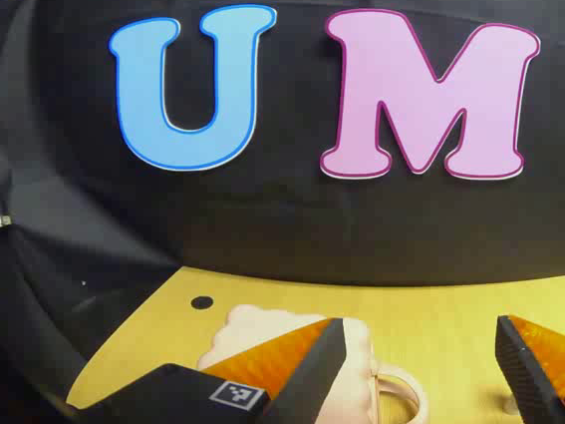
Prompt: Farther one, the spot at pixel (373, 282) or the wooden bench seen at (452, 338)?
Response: The spot at pixel (373, 282).

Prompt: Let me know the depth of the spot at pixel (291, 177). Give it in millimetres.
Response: It's roughly 561 millimetres from the lens.

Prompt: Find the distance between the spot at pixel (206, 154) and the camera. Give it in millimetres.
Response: It's about 558 millimetres away.

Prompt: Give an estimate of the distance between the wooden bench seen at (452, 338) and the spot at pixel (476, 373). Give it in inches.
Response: About 4.1 inches.

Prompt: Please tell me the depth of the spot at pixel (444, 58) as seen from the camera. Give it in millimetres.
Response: It's 393 millimetres away.

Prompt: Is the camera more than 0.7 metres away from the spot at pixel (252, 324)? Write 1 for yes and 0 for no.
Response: 0

